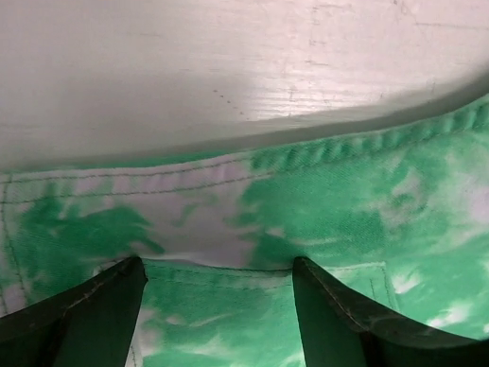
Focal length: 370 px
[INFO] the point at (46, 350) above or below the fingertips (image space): below
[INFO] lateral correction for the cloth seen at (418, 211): right
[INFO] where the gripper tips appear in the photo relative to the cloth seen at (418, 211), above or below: below
